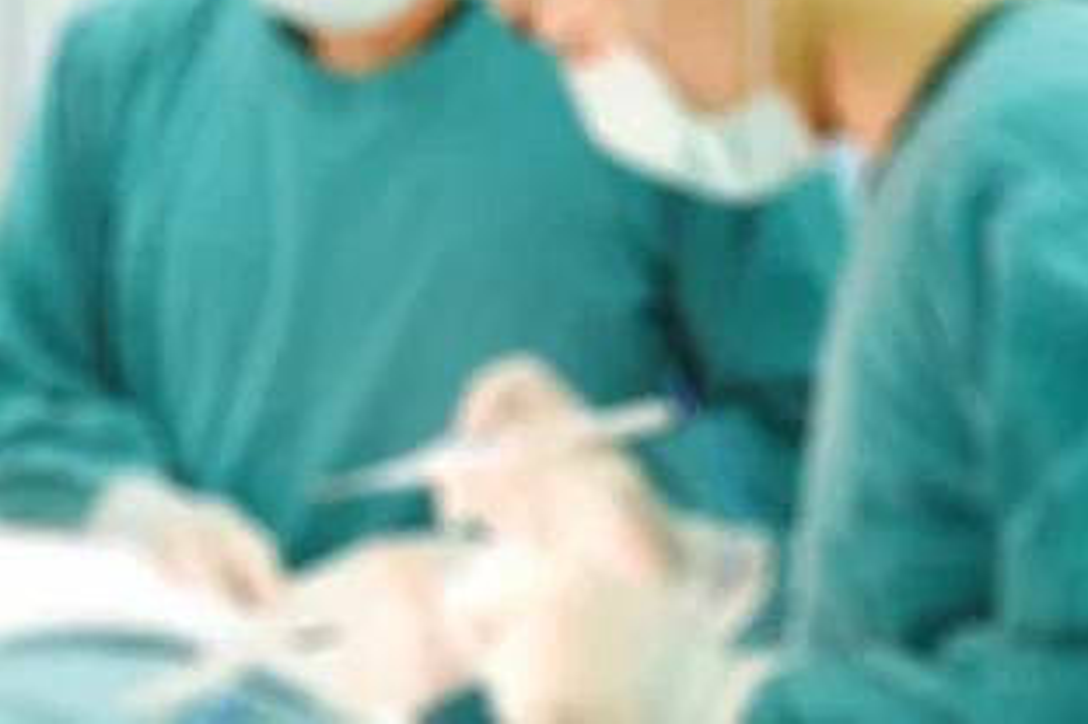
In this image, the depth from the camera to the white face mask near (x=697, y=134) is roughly 7 ft.
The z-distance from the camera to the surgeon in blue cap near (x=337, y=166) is 8 ft.
